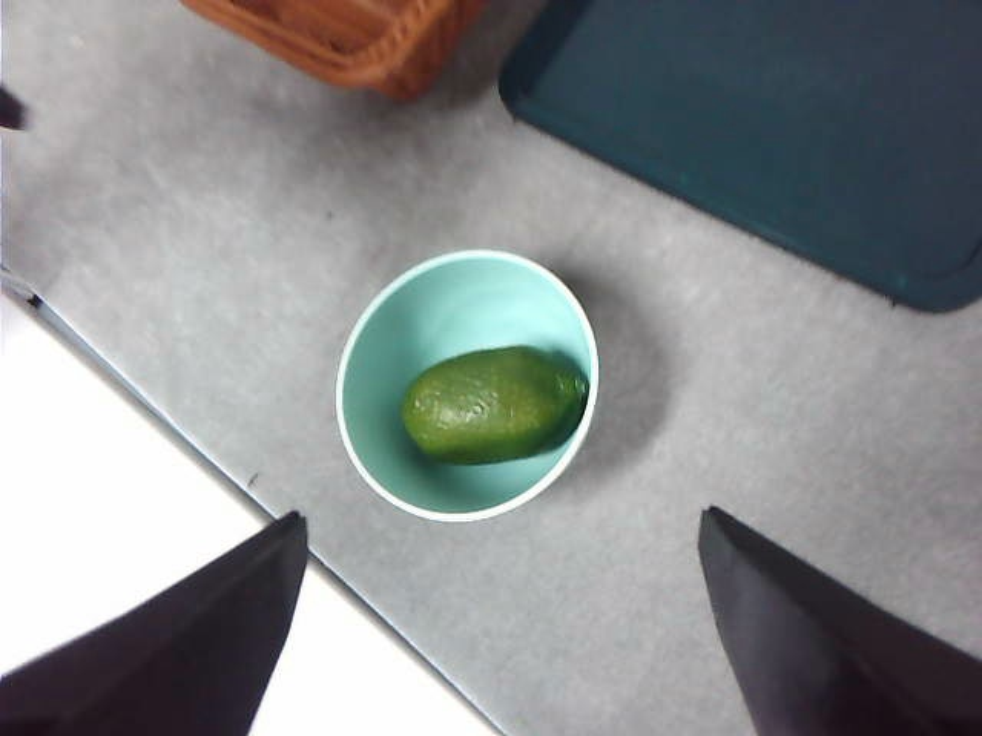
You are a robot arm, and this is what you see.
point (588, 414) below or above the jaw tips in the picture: above
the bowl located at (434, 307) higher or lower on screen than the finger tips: higher
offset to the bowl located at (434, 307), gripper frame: left: 3.4 centimeters, down: 2.3 centimeters, forward: 22.1 centimeters
